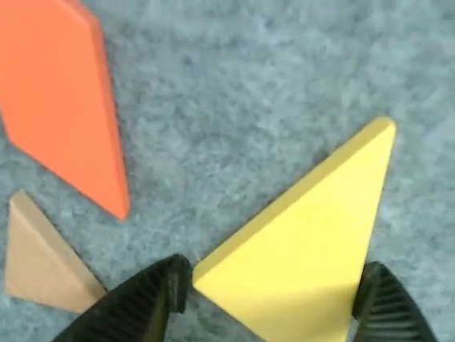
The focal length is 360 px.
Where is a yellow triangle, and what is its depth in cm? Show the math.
Location: (284, 276)
Opposite edges: (256, 333), (390, 153)
Span in pixels = √((390 − 256)² + (333 − 153)²) = 224 px
True span ≈ 6.4 cm
Depth = focal length × true span / span in pixels = 360 × 6.4 / 224 = 10.3 cm
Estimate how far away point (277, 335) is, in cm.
11.1
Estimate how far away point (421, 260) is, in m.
0.107
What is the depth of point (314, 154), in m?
0.095
